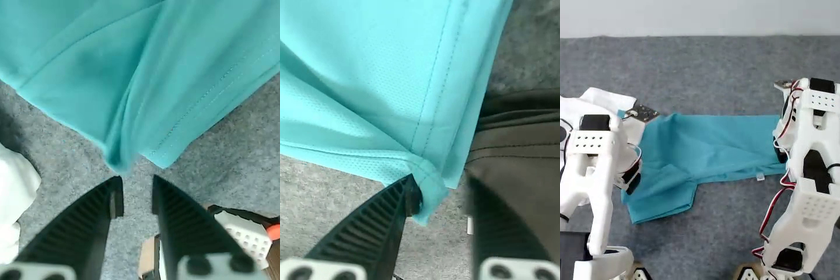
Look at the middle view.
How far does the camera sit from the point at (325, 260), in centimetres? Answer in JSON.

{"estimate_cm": 8}

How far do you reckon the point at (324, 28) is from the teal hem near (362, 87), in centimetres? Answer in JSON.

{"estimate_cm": 3}

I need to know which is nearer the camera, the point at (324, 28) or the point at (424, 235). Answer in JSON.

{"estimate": "point at (324, 28)"}

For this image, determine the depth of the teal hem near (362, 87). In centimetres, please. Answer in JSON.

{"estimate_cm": 13}

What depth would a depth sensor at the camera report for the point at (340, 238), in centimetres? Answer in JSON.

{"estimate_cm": 9}

